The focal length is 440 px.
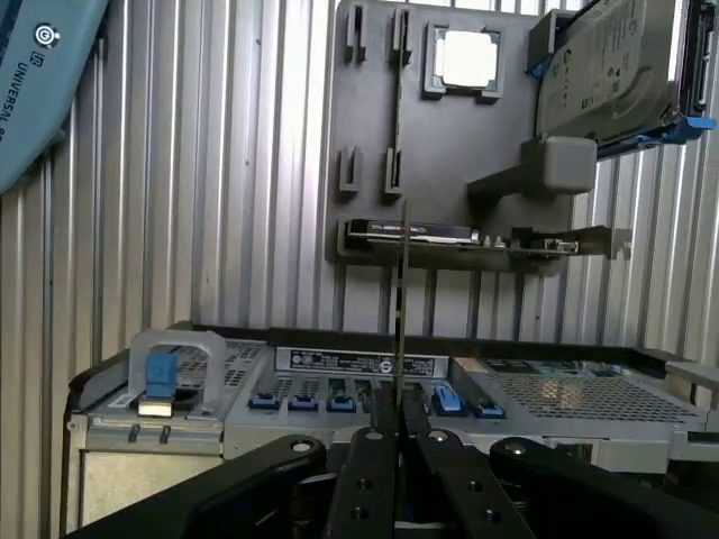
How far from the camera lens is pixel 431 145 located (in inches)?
14.51

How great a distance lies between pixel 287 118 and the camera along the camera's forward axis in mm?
366

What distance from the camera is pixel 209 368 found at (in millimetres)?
239

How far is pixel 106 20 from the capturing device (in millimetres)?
351

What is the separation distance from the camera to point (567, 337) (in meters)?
0.396

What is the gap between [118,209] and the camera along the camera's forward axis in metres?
0.360

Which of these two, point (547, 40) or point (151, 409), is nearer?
point (151, 409)

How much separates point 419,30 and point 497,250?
0.649ft

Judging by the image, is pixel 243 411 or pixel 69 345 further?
pixel 69 345

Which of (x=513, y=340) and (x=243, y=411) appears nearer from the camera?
(x=243, y=411)

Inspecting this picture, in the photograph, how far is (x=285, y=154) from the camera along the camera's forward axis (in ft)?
1.205

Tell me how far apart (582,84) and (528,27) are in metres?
0.097

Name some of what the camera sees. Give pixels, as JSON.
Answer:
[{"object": "ram", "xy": [401, 316]}]

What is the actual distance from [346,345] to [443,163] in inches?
6.78

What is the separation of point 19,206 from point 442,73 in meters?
0.358

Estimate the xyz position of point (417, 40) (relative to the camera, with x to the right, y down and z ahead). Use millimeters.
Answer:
(48, -192, 360)

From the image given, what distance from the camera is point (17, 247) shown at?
0.356 m

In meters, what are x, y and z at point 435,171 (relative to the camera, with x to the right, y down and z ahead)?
(0.064, -0.087, 0.370)
